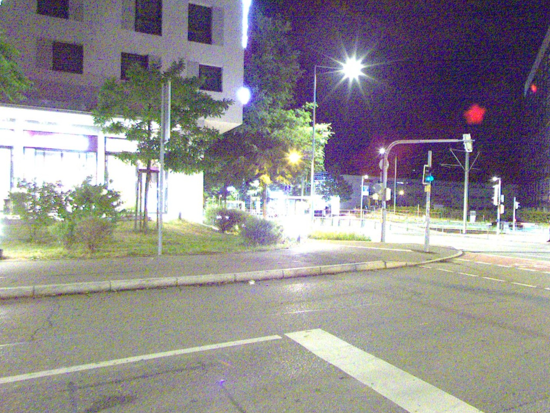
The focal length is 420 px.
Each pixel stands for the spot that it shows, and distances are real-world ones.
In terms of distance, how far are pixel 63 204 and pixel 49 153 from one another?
908 cm

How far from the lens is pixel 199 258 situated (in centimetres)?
908

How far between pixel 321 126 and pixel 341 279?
2607 centimetres

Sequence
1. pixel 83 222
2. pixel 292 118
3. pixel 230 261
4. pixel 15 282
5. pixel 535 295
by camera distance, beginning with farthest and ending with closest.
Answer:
pixel 292 118, pixel 83 222, pixel 230 261, pixel 535 295, pixel 15 282

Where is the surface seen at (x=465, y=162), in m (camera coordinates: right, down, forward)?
(17.31, -3.85, 37.93)

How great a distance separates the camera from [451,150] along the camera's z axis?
3716 cm

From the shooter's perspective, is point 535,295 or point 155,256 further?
point 155,256

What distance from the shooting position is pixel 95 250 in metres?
9.32

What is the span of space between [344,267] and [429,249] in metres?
6.01

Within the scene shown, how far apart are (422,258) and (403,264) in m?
1.67

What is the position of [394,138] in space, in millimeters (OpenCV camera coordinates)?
(6348, -3472, 22227)

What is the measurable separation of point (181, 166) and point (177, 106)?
2.15m

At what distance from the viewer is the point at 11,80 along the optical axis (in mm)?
7923

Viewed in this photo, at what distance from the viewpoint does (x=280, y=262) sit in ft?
30.1

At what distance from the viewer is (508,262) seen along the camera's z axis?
1167 centimetres

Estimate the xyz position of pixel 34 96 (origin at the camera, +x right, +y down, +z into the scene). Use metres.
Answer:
(-8.97, -3.94, 16.22)

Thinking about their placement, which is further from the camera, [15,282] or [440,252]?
[440,252]

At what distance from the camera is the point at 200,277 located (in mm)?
7688

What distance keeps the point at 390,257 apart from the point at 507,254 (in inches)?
220

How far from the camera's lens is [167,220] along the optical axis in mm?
16724

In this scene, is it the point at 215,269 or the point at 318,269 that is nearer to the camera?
the point at 215,269

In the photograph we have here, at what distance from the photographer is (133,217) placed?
15.1 m

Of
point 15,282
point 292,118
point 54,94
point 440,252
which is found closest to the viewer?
point 15,282
